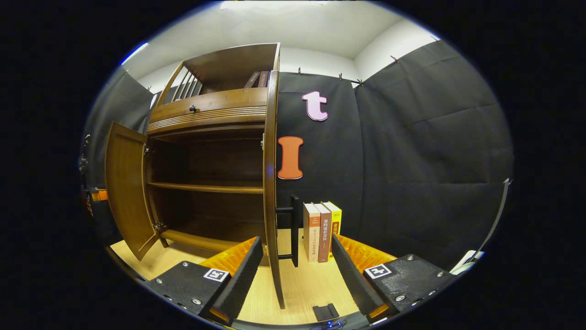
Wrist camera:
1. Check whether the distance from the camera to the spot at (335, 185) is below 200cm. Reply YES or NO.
YES.
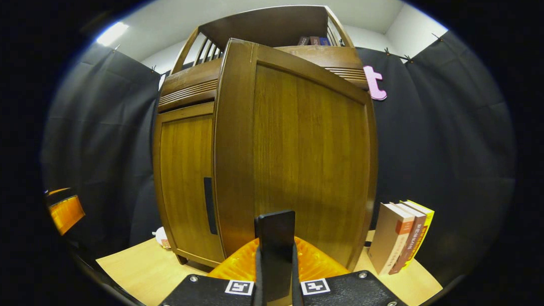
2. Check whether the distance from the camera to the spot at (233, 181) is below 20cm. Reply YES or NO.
YES.
